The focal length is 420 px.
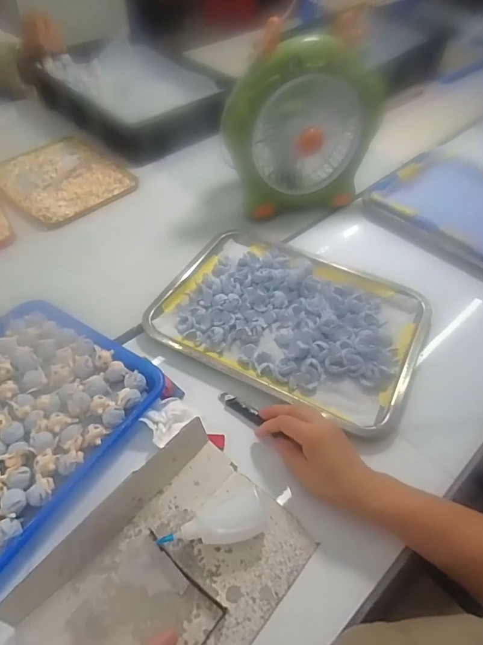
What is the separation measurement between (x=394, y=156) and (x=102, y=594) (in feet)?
3.069

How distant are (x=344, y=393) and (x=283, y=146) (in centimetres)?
44.8

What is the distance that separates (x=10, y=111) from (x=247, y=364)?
0.911m

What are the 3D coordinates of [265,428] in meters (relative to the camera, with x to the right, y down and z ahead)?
(0.028, 0.120, 0.478)

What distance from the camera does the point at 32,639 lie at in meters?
0.366

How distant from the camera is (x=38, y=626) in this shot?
371 millimetres

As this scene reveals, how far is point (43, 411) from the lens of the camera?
48.5cm

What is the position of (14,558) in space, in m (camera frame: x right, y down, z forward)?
(-0.210, 0.218, 0.392)

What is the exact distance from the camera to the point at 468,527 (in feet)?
1.245

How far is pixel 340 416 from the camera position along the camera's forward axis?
50.8cm

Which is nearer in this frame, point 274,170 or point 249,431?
point 249,431

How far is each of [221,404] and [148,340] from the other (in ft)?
0.474

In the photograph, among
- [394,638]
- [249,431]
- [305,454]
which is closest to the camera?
[394,638]

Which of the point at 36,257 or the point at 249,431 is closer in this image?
the point at 249,431

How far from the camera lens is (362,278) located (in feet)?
2.194

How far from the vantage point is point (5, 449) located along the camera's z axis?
0.458 m

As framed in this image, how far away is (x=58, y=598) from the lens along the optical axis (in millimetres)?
384

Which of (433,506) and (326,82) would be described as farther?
(326,82)

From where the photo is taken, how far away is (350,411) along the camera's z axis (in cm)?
52.2

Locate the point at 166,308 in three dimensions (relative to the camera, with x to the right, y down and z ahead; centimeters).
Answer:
(-10.8, -2.0, 61.2)

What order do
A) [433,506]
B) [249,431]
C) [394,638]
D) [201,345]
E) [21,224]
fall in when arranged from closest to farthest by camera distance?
[394,638], [433,506], [249,431], [201,345], [21,224]

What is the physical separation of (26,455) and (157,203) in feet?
1.710

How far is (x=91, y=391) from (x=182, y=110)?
25.77 inches
